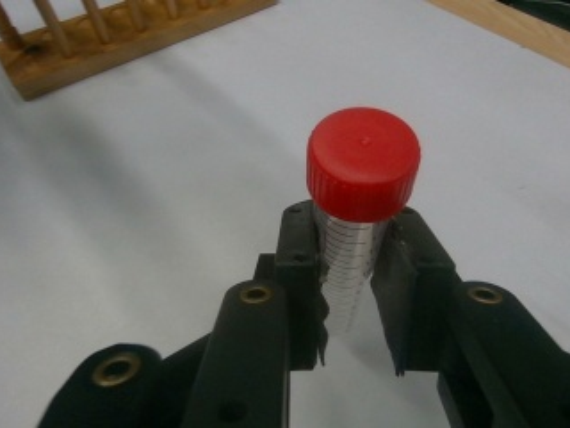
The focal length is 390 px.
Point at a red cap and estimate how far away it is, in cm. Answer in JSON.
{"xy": [364, 147], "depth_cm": 6.3}
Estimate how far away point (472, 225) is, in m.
0.230
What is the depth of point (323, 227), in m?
0.081
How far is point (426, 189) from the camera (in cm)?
24.6
